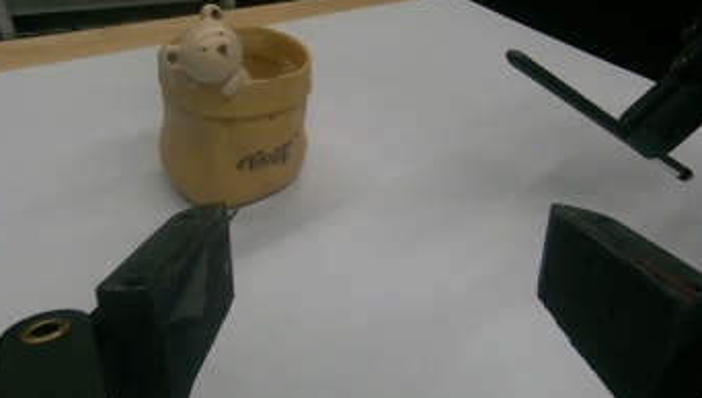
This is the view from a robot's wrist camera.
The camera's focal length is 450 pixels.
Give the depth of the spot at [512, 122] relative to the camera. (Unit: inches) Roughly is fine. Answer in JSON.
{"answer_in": 15}

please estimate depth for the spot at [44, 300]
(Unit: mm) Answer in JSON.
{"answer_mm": 191}

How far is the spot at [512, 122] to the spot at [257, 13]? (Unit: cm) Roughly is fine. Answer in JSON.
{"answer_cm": 33}

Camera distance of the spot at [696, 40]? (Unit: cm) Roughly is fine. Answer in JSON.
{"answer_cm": 25}

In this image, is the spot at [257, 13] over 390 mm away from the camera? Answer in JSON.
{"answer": true}

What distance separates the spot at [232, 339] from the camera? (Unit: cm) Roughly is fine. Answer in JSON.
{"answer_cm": 19}

